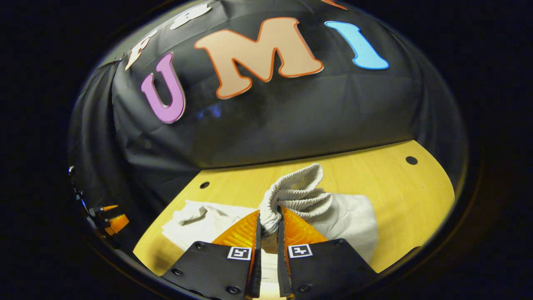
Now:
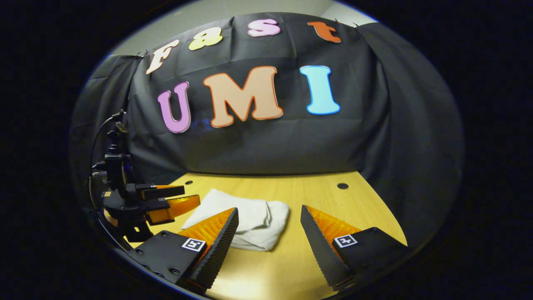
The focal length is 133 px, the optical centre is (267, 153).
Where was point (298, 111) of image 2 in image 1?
[342, 65]
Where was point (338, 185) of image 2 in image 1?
[406, 159]
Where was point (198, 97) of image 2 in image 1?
[191, 66]
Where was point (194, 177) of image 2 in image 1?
[211, 176]
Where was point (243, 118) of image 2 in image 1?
[266, 77]
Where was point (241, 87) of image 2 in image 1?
[254, 39]
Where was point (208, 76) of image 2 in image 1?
[200, 38]
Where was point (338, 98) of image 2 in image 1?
[382, 54]
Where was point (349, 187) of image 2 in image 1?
[418, 161]
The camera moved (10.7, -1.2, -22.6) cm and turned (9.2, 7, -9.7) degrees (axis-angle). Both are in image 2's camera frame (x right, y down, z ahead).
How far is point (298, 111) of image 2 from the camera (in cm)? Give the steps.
Same point in image 1: (342, 65)
Lens distortion: too large to triangulate
Depth ≈ 58.7 cm
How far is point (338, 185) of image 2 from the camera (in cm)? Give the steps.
Same point in image 1: (406, 159)
Lens distortion: too large to triangulate
Depth ≈ 54.8 cm
